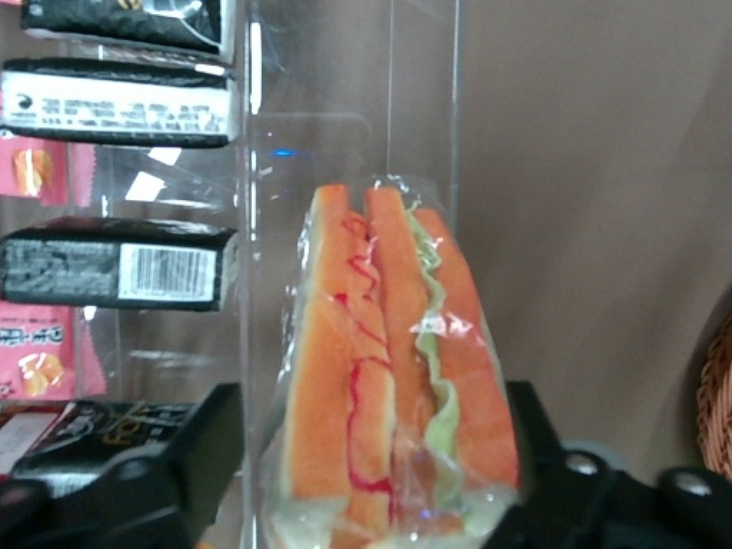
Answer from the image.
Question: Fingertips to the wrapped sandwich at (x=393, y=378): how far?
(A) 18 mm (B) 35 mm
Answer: B

